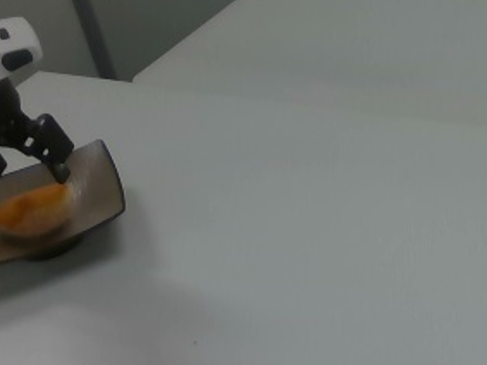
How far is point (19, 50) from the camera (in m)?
1.15
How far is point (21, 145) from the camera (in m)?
1.23
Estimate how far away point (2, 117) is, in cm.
118.6
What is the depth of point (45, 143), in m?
1.21
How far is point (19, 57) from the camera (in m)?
1.15
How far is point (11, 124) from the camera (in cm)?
120.6
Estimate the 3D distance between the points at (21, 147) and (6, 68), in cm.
11.4
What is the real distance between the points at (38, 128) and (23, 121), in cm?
3.1
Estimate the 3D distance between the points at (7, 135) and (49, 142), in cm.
5.2
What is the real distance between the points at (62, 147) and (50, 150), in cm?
2.1
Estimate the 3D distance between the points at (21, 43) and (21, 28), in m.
0.03
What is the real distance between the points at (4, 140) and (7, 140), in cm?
0.5
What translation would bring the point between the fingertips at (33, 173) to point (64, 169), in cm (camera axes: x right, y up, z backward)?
4.8, 0.4, 3.3
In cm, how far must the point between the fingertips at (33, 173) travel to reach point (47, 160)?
7.0
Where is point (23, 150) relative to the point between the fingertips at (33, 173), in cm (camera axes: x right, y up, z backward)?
1.1, 2.7, 7.1
